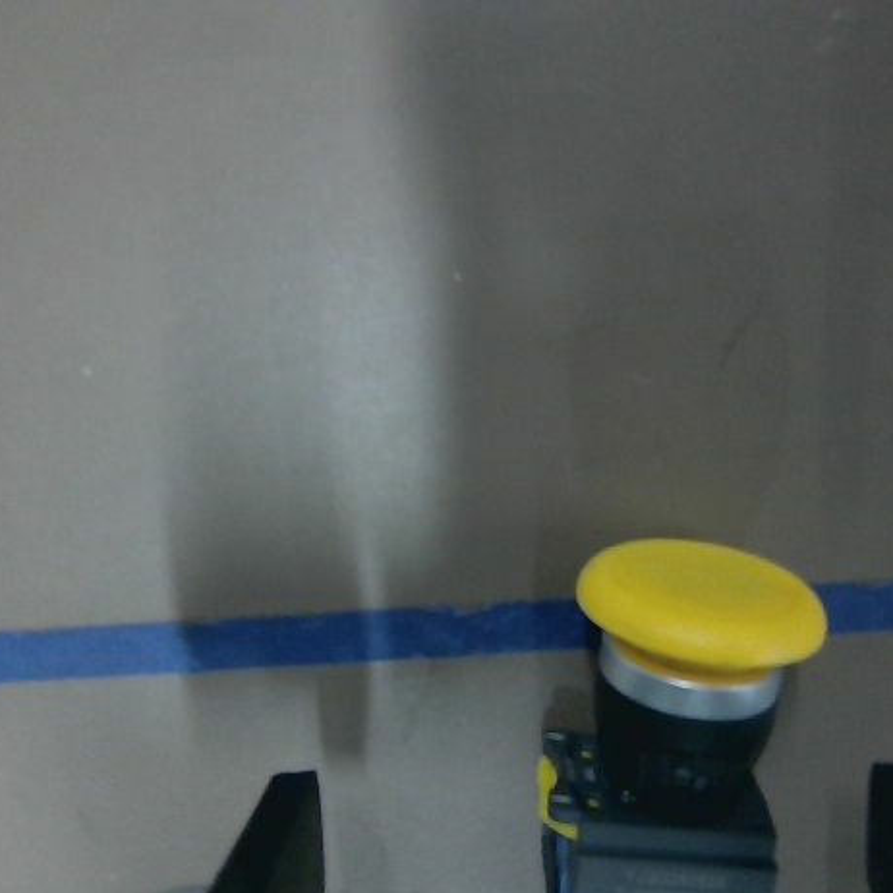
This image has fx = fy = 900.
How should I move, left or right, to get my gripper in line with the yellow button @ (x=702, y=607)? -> right
